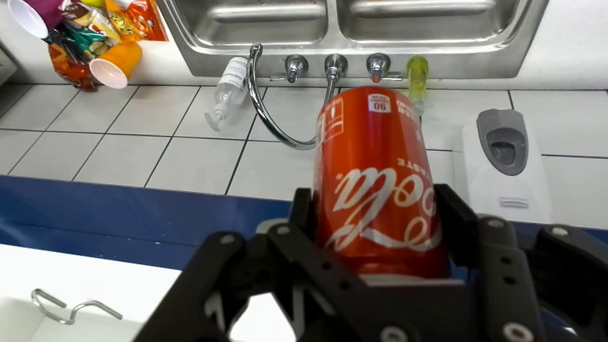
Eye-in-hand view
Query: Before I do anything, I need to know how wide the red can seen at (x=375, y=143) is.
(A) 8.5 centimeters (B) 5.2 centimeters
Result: B
